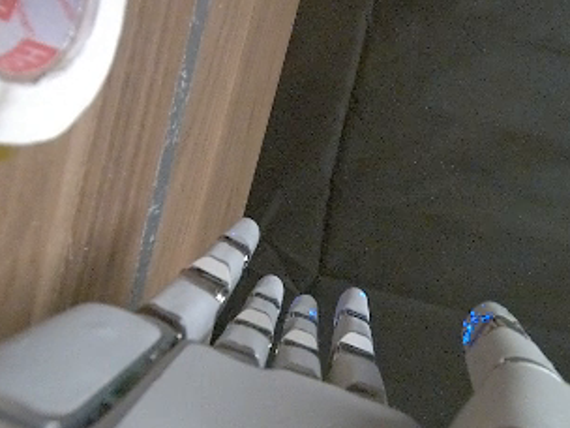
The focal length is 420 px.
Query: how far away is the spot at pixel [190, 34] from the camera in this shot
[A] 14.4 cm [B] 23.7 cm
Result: B
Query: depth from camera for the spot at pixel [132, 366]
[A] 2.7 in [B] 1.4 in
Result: A
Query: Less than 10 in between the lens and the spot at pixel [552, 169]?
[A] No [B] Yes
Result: A
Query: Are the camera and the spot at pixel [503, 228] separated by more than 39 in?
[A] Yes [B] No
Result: B
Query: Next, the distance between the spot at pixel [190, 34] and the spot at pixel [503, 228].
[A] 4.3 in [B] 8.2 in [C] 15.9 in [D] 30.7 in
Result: C
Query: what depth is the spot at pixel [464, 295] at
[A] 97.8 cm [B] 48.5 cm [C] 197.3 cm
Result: B
